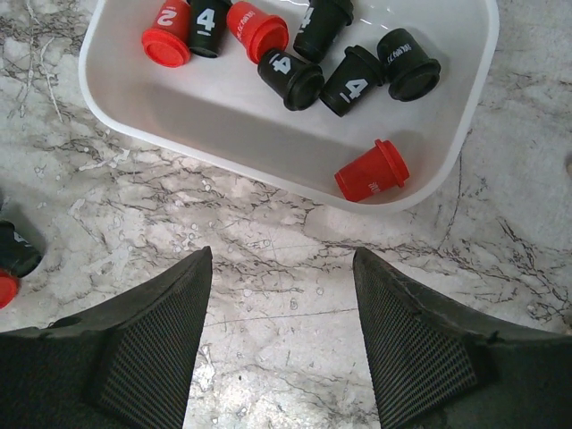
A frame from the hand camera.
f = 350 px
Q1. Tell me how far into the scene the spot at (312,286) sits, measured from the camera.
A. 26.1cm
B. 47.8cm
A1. A

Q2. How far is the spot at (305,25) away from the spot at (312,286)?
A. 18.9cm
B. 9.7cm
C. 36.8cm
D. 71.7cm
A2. A

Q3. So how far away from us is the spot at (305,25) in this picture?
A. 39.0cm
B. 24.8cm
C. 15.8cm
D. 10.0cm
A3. B

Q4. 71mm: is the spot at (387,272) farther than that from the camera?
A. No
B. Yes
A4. B

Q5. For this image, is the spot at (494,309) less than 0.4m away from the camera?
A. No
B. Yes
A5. B

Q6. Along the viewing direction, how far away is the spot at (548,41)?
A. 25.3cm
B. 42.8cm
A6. A

